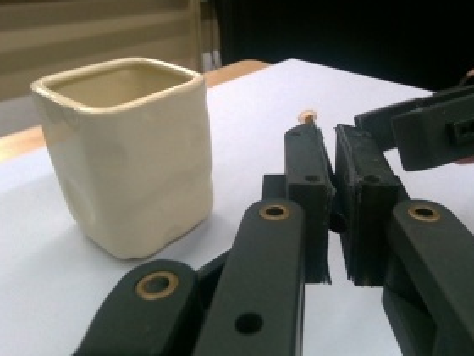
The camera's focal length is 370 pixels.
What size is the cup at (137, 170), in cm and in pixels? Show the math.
Physical size ≈ 13.2 cm
Edges: (112, 62), (156, 252)
Apparent size = √((156 − 112)² + (252 − 62)²) = 195 px
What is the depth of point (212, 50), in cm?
195.1
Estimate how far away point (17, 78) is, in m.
1.331
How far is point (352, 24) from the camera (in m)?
1.146
